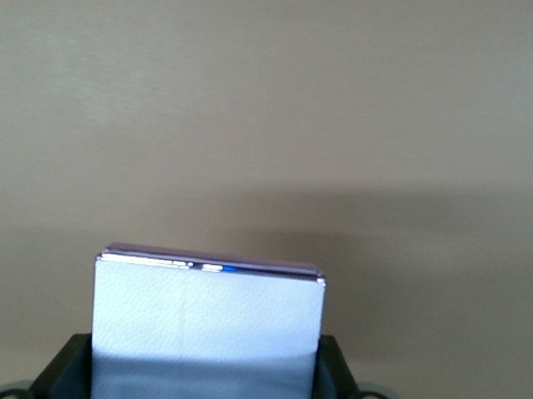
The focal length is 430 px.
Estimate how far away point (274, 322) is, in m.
0.135
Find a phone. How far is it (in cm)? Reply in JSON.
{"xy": [204, 340], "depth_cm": 13.7}
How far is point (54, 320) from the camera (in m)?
0.312
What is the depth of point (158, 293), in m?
0.136
